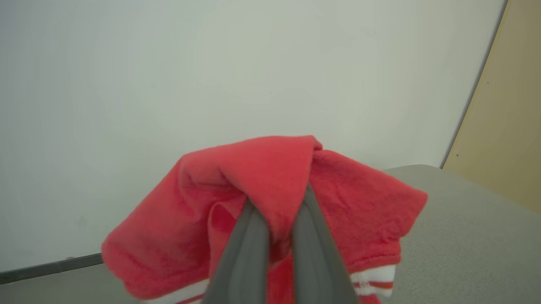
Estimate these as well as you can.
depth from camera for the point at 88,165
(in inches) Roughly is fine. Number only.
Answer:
17
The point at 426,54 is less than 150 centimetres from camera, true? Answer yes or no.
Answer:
yes
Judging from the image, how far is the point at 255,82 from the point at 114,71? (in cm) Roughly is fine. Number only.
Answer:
29
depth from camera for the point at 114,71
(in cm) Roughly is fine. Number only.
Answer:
38
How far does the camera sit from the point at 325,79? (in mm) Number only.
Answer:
583
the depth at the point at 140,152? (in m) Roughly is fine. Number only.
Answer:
0.46
